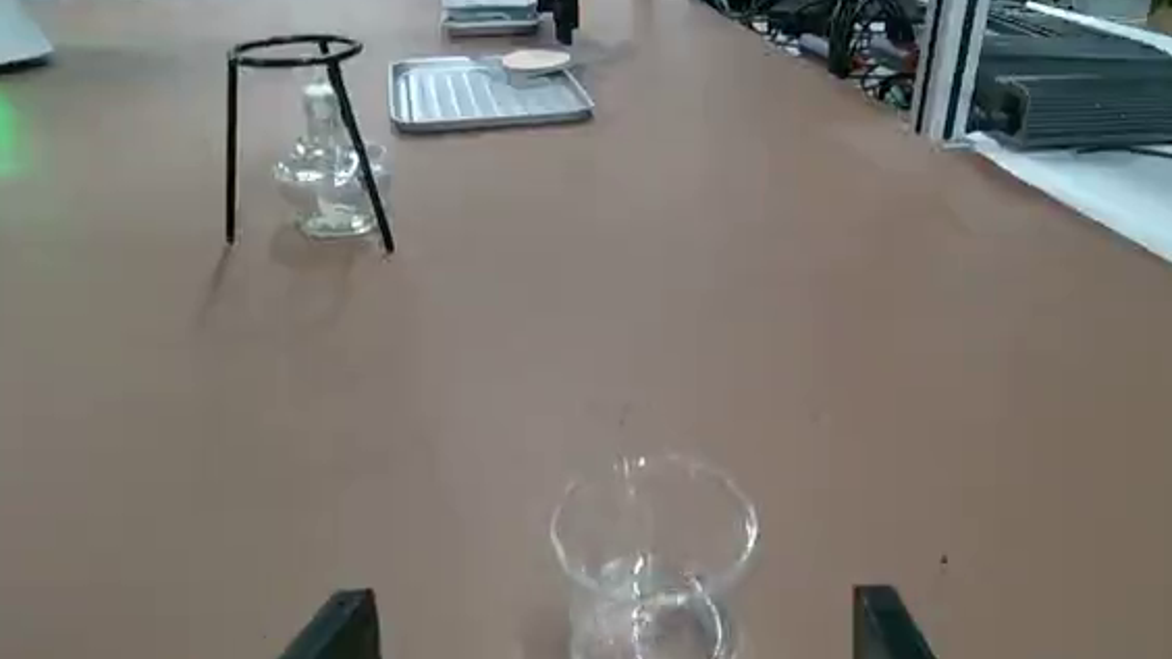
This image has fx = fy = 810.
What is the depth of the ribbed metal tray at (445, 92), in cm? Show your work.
Actual span ≈ 20.2 cm
Edges: (389, 98), (580, 85)
Apparent span = √((580 - 389)² + (98 - 85)²) = 191 px
Depth = focal length · actual span / apparent span = 810 · 20.2 / 191 = 85.7 cm
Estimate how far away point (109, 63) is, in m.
0.999
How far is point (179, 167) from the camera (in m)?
0.674
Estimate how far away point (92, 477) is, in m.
0.342
